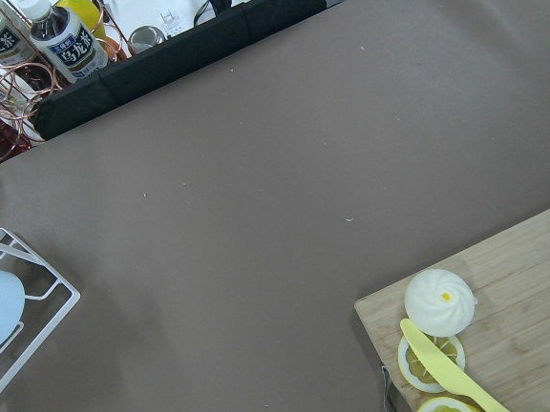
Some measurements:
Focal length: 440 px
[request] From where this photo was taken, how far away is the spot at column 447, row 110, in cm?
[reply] ~49.4 cm
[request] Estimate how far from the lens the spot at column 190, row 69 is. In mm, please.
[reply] ~556 mm
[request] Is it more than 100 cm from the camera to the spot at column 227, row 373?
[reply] nope
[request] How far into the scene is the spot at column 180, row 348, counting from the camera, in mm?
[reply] ~443 mm
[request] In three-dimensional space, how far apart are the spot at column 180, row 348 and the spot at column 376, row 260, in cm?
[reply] ~21.5 cm
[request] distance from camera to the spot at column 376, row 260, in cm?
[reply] ~44.7 cm
